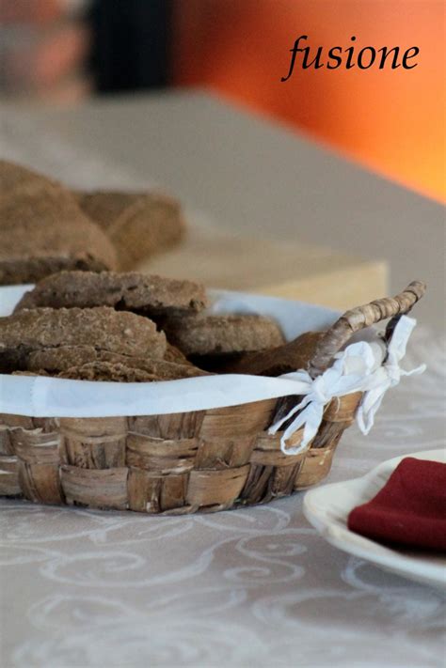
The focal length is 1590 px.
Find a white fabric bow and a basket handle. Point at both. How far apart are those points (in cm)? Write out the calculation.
White fabric bow: at (347, 381), depth ≈ 79.7 cm
Basket handle: at (363, 321), depth ≈ 79.7 cm
Gap in the image plane ≈ 3.1 cm
Depth gap = 79.7 - 79.7 = 0.0 cm
Total distance = √(gap in the image plane² + depth gap²) = √(3.1² + 0.0²) = 3.1 cm
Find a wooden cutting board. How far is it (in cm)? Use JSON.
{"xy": [272, 269], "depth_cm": 138.4}
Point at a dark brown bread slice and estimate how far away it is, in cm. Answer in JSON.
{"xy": [117, 292], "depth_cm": 88.2}
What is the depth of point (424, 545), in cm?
71.9
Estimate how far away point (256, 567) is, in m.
0.77
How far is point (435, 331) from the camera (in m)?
1.20
